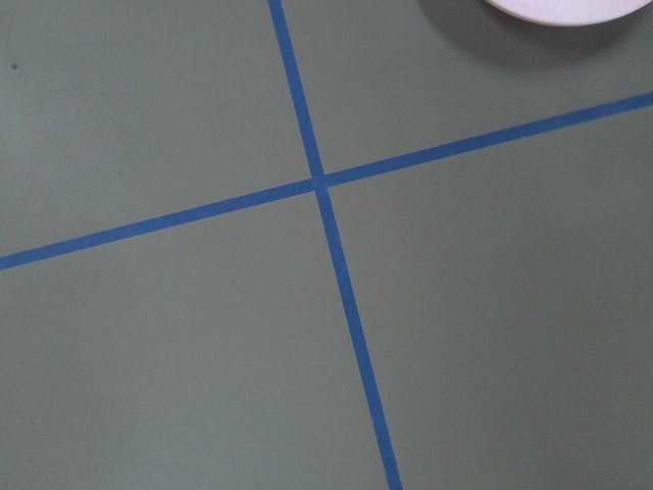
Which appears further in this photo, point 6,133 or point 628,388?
point 6,133

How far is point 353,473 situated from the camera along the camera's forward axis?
37.4 cm

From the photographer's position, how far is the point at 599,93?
1.223 ft

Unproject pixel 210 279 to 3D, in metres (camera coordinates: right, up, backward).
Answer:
(-0.093, -0.026, -0.382)

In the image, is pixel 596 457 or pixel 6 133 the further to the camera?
pixel 6 133

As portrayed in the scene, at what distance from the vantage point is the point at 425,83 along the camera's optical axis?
0.38 metres

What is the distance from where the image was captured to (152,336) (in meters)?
0.38

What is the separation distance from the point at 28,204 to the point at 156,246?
0.372 ft

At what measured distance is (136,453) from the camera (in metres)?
0.38

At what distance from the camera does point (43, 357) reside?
0.39m

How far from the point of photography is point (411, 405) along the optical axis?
0.37 metres

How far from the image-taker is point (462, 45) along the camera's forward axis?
37.8 centimetres

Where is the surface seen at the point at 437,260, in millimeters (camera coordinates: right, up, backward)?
(88, -11, -375)

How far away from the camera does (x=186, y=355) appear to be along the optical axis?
38.1cm

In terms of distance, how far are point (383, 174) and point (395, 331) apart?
0.412 ft

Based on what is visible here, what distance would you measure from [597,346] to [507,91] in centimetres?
21.2

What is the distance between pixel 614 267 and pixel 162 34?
408 millimetres

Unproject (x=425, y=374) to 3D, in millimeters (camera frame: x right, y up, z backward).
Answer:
(78, -100, -373)

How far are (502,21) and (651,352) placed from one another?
285mm

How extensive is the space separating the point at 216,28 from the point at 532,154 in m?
0.27
